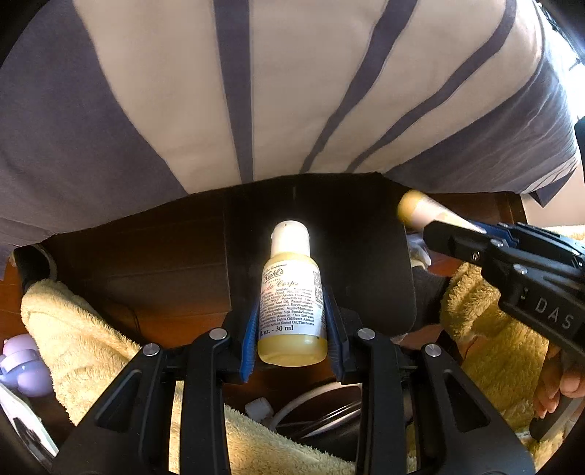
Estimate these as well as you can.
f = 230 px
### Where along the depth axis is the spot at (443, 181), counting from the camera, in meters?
0.208m

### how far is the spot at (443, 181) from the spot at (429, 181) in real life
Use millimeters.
18mm

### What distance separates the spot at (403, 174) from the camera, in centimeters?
21.6cm

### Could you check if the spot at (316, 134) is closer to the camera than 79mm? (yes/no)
No

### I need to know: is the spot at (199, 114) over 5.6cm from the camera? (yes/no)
Yes

